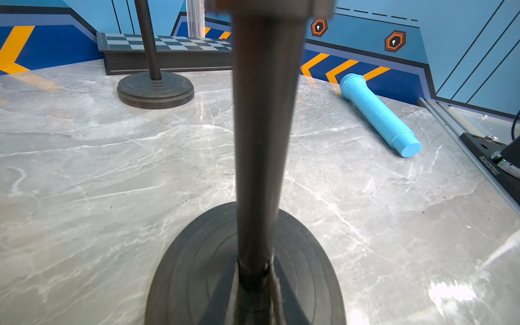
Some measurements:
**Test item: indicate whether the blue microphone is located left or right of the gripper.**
Right, that's it.

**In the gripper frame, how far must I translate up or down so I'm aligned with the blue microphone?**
Shift 0.5 inches up to line up.

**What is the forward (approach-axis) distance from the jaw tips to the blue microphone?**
Close to 9.3 inches.

